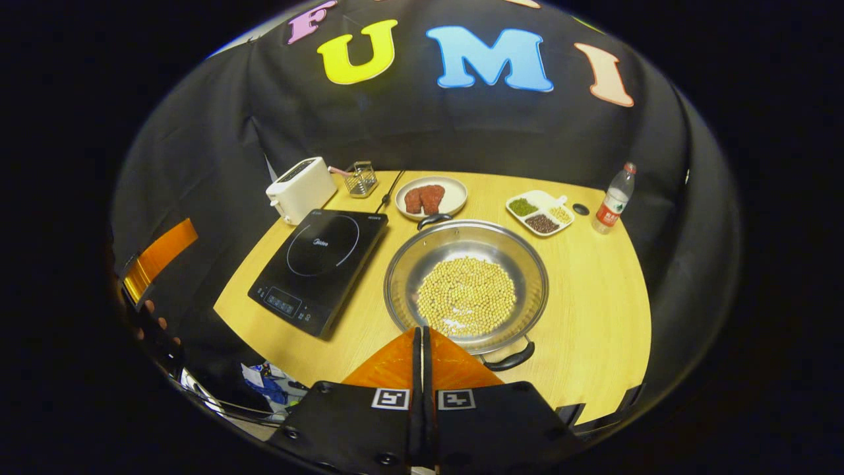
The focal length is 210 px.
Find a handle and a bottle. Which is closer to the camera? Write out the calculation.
Handle: at (438, 216), depth ≈ 48.7 cm
Bottle: at (602, 220), depth ≈ 39.2 cm
Comparison: 39.2 < 48.7
Closer to the camera: bottle
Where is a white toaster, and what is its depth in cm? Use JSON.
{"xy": [303, 189], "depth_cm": 54.8}
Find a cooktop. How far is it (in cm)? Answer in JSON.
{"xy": [300, 287], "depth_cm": 35.7}
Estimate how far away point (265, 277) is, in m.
0.38
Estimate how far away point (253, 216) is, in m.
0.73
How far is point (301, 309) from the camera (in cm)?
32.4
